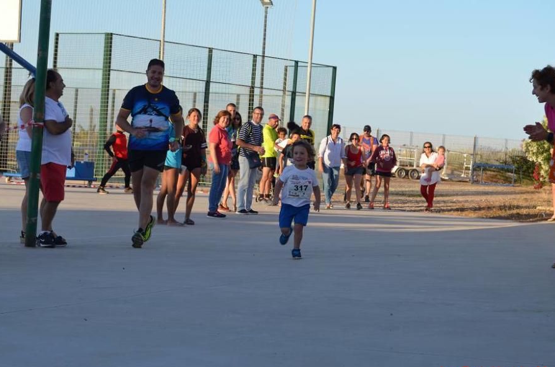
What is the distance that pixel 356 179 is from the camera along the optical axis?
1977 cm

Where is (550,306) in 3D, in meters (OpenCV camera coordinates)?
(1.92, 0.86, 6.12)

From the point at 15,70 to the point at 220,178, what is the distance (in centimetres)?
1345

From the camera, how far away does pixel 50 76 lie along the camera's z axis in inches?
359

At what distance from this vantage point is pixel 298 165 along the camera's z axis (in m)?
9.88

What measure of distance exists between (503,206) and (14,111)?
46.6ft

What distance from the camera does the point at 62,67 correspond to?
24.1m

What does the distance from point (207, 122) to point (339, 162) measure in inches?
254

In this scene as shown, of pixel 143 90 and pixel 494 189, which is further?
pixel 494 189

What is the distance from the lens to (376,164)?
20.8m

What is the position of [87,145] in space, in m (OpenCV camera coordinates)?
(-5.32, -1.07, 24.42)

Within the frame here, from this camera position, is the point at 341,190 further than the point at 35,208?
Yes

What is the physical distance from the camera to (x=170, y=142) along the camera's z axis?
382 inches

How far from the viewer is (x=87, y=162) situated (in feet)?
76.2

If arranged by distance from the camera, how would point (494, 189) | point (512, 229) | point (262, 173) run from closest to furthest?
point (512, 229), point (262, 173), point (494, 189)

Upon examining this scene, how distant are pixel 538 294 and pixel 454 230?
7.13 metres

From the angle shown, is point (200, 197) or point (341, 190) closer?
point (200, 197)

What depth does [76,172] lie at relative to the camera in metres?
22.7

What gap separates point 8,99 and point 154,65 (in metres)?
17.4

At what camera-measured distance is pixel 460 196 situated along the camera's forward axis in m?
30.2

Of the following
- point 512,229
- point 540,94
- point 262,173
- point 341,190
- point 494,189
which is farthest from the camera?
point 494,189

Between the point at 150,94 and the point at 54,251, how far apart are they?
80.2 inches

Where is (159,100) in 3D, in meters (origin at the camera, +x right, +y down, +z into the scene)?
(-1.28, -0.91, 9.51)
